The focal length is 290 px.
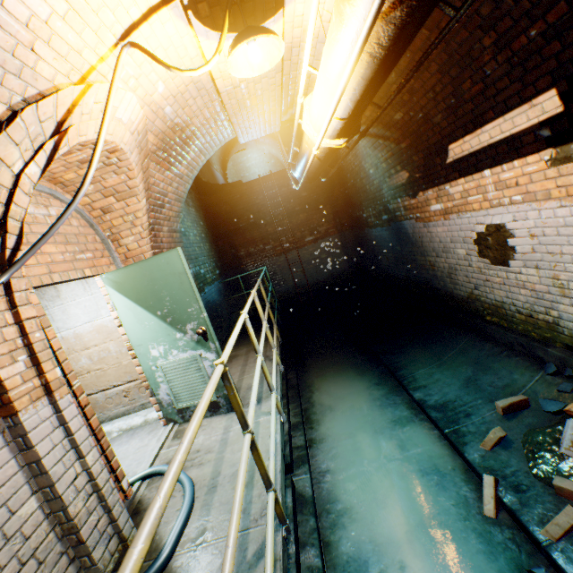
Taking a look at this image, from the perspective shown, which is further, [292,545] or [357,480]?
[357,480]

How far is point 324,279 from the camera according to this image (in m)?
10.4

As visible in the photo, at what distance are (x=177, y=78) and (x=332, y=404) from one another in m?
4.88

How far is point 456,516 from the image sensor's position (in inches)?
102

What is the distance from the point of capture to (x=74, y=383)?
2.48 m

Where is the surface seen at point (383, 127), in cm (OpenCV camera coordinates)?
(152, -249, 449)

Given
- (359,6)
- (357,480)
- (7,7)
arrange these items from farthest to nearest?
1. (357,480)
2. (7,7)
3. (359,6)

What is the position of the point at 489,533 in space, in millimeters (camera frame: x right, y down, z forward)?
(1687, 2051, 2383)

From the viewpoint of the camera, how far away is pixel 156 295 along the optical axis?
11.1ft

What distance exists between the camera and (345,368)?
573 centimetres

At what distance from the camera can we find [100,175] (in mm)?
3127

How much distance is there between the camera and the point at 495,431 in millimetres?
2881

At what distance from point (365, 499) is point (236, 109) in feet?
16.7

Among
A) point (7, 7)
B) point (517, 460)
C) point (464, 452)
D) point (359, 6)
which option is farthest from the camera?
point (464, 452)

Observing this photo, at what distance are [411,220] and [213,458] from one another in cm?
511

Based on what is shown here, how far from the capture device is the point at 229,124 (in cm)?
468

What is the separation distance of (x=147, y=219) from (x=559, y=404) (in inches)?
201

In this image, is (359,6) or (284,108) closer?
(359,6)

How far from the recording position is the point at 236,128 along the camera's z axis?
4.67m

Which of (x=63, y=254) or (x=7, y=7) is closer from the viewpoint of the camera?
(x=7, y=7)

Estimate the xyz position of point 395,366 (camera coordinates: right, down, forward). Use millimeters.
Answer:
(1887, 1390, 4969)

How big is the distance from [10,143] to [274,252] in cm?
847

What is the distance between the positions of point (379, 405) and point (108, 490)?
3518mm
